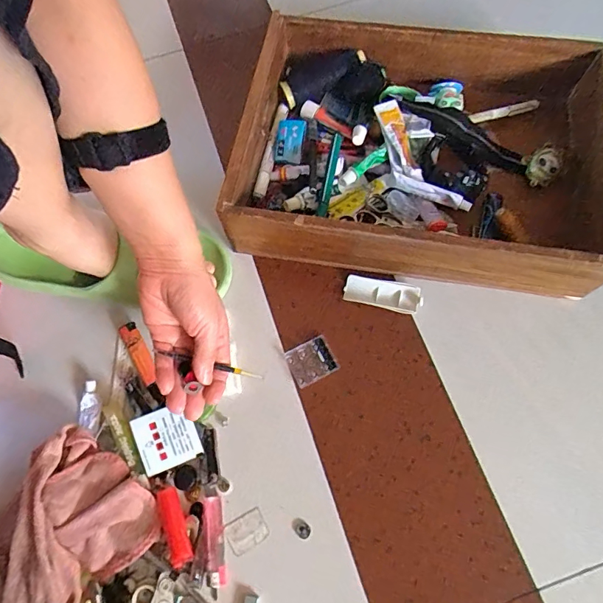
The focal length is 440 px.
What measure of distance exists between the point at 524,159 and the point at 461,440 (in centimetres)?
34.4

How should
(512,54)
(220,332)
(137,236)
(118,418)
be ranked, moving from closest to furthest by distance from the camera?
1. (137,236)
2. (220,332)
3. (118,418)
4. (512,54)

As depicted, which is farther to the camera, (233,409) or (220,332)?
(233,409)

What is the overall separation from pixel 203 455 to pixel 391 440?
19.6 centimetres

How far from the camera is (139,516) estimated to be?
431mm

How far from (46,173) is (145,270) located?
0.101 m

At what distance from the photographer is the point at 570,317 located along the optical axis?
1.621ft

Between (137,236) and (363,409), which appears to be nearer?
(137,236)

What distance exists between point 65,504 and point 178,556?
0.116m

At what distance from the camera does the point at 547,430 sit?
0.456 m

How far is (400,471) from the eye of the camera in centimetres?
44.4

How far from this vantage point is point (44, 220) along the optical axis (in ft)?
1.171

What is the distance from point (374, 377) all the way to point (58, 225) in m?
0.342

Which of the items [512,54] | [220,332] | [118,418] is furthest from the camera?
[512,54]

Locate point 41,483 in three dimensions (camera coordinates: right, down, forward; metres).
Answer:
(-0.245, 0.172, 0.414)

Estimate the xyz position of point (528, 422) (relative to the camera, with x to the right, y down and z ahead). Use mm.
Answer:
(238, 126, 459)

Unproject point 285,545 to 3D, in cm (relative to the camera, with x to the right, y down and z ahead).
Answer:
(-1.5, 23.8, 42.8)

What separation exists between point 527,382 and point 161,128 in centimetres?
43.8

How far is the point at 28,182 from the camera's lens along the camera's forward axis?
309 millimetres

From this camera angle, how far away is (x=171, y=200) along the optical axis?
14.13 inches

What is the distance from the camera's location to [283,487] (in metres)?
0.447

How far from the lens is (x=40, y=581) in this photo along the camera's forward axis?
15.57 inches

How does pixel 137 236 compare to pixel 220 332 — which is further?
pixel 220 332
